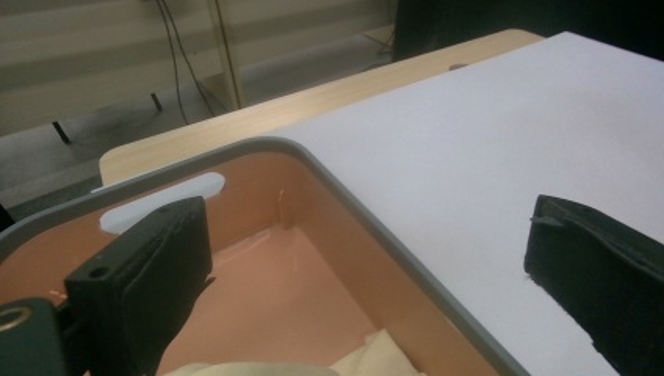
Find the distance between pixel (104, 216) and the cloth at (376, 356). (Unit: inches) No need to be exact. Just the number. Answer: 8
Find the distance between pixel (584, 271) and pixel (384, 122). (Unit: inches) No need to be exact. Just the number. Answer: 14
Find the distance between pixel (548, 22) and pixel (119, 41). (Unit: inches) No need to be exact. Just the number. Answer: 54
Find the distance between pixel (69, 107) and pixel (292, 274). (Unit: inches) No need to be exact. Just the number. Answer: 52
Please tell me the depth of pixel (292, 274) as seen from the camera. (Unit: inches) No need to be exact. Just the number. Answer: 11
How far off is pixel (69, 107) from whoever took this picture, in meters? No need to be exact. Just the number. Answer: 1.18
